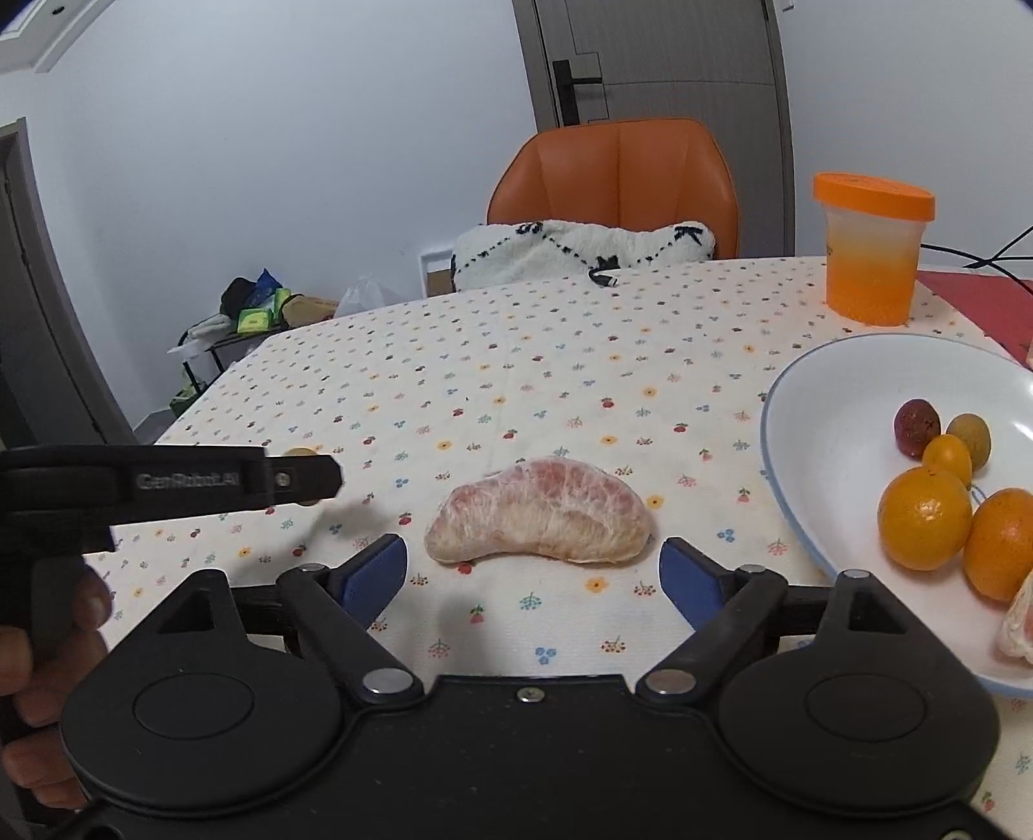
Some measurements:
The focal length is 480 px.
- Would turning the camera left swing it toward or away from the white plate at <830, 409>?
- Away from.
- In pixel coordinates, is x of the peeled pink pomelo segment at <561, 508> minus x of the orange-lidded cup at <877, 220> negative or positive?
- Negative.
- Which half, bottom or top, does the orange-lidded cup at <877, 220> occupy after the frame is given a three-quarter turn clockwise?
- Top.
